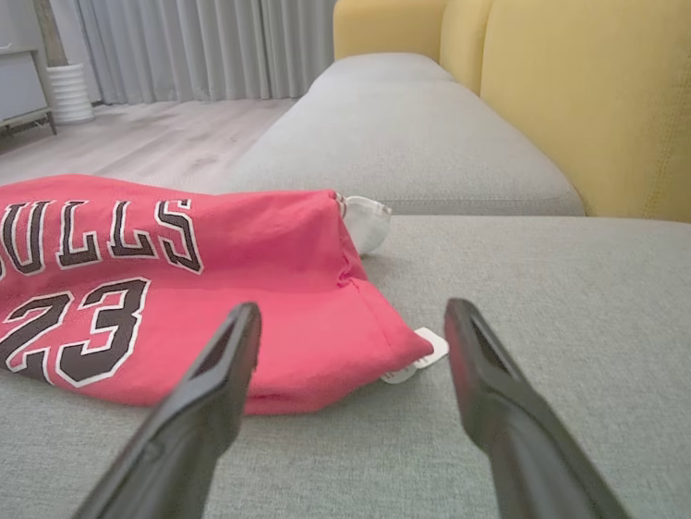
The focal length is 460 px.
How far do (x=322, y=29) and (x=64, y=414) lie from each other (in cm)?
373.2

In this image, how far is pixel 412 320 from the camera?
0.930 feet

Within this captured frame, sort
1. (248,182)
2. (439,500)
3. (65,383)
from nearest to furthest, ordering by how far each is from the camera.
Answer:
(439,500) < (65,383) < (248,182)

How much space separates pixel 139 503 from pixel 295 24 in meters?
3.89

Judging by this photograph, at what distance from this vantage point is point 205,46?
3.61m

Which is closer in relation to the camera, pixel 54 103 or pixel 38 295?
pixel 38 295

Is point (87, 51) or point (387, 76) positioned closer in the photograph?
point (387, 76)

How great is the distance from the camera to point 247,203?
292 mm

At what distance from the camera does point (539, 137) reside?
2.866 feet

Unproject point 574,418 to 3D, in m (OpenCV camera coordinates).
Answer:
(0.111, 0.077, 0.216)

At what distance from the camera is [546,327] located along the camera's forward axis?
276mm

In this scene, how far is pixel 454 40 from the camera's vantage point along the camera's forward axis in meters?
1.99

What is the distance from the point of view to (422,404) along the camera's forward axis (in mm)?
225

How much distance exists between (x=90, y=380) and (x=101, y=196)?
129 mm

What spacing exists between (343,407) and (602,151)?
58.1cm

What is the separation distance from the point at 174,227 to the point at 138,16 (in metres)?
4.04

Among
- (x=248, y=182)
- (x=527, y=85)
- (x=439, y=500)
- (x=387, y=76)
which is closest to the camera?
(x=439, y=500)

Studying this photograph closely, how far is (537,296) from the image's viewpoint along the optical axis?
1.006ft

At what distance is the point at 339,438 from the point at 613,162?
0.57 meters

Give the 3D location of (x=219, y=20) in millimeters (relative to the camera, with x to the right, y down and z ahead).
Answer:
(-961, -1815, 3516)

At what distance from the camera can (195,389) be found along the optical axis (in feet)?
0.27

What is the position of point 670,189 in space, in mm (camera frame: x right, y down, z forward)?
(387, -84, 537)

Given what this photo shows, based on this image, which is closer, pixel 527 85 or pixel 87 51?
pixel 527 85
